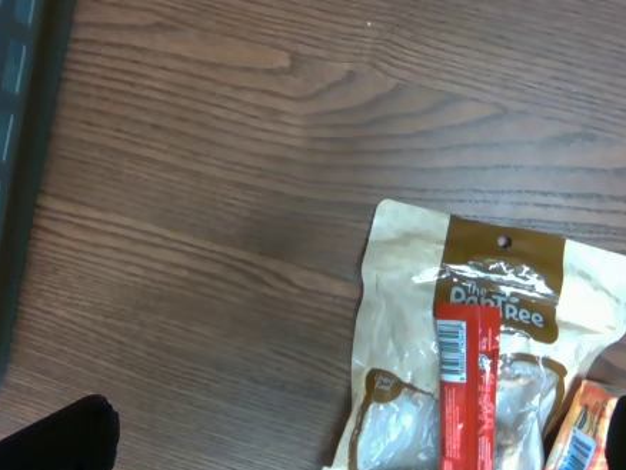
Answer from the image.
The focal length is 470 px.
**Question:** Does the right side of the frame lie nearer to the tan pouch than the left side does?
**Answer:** Yes

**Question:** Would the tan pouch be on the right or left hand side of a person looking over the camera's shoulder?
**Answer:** Right

